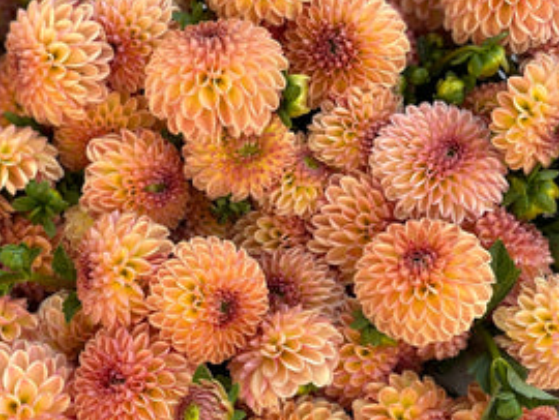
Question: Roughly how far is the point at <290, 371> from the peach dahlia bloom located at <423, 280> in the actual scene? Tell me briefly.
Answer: approx 8.5 centimetres

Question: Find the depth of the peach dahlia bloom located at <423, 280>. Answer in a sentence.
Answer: It's roughly 74.8 centimetres from the lens.

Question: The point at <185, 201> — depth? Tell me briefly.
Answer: About 82.5 centimetres from the camera.

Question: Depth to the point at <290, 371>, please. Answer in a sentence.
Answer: It's roughly 76.6 centimetres from the lens.

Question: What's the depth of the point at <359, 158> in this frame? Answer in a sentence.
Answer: The camera is 80.5 centimetres from the point at <359, 158>.

